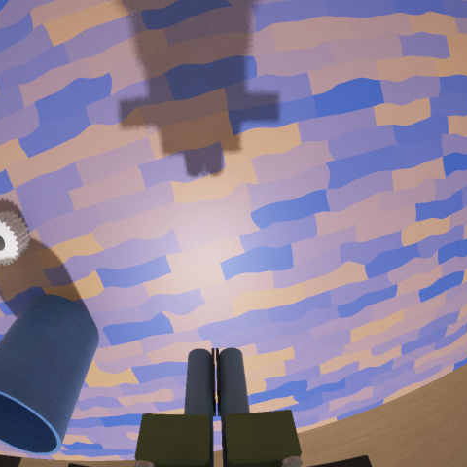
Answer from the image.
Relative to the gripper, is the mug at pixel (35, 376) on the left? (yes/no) Yes.
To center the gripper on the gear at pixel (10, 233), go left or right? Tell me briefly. The gear at pixel (10, 233) is positioned to the gripper's left.
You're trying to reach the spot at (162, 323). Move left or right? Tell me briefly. To center on the spot at (162, 323), the arm must translate left.
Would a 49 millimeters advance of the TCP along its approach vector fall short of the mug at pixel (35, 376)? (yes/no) No.
